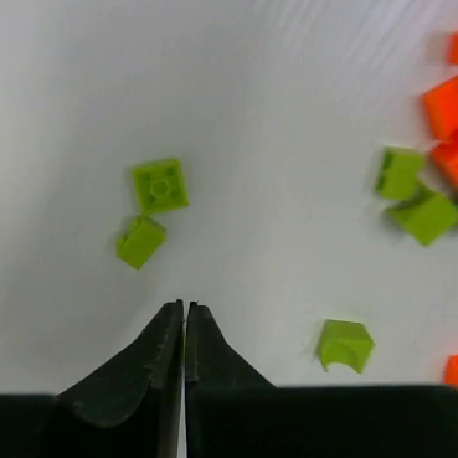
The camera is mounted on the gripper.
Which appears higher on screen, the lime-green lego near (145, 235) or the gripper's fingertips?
In the picture, the lime-green lego near (145, 235) appears higher than the gripper's fingertips.
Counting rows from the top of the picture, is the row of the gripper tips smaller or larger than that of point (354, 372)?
The row number is smaller for the gripper tips.
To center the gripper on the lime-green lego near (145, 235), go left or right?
Pretty sure it's left.
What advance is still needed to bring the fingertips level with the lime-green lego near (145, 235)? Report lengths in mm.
Roughly 26 millimetres ahead of the tips.
